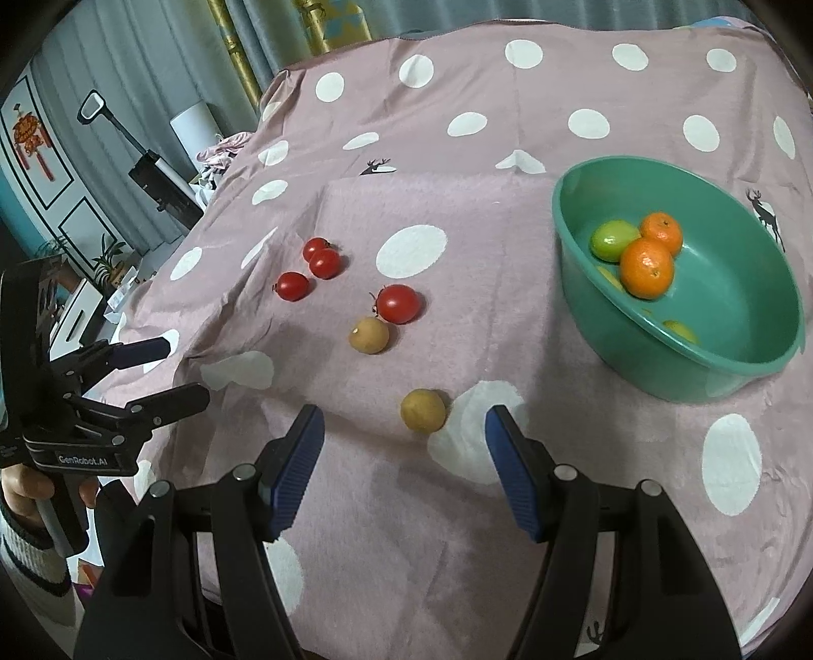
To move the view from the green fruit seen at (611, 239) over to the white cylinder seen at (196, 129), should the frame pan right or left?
left
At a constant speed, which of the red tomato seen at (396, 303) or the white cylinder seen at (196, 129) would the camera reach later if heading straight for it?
the white cylinder
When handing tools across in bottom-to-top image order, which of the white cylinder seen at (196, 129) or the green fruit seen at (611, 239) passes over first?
the green fruit
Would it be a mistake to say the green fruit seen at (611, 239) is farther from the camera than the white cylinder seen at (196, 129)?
yes
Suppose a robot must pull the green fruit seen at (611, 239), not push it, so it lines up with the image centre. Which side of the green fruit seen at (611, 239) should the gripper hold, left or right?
left
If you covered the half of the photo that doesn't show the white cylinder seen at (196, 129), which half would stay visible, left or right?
left
